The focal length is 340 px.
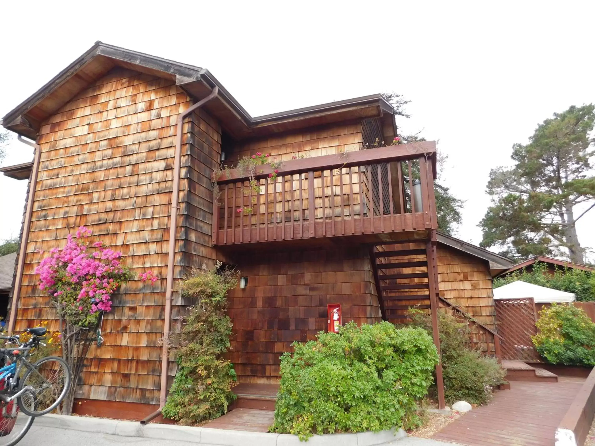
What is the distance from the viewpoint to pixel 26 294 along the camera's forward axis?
6.14 m

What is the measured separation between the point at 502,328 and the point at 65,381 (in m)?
9.84

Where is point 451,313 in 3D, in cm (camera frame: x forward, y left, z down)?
(721, -324, 191)

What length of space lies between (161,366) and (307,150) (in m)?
4.54

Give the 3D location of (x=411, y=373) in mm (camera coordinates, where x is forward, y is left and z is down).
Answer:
(3930, -1308, 1734)

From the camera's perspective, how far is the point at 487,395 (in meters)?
5.38

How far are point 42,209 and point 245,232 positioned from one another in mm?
4023

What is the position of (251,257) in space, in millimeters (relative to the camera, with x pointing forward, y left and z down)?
(6828, 924, 698)

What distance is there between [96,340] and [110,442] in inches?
72.6

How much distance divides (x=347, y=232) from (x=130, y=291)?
352 centimetres

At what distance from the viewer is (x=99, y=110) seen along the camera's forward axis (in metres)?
6.58

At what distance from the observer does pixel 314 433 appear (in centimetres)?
358

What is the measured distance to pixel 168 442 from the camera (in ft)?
12.9

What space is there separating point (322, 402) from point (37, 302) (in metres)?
5.42

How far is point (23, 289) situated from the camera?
20.4ft

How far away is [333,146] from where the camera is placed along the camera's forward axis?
6.68 m

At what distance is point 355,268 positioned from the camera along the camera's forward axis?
19.8 ft

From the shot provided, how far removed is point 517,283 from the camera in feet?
38.2

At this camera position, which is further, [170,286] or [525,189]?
[525,189]

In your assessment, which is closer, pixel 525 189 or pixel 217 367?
pixel 217 367

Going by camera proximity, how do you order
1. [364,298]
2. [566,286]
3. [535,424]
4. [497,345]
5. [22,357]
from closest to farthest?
[22,357]
[535,424]
[364,298]
[497,345]
[566,286]

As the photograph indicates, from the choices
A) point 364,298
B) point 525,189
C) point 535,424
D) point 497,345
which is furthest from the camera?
point 525,189
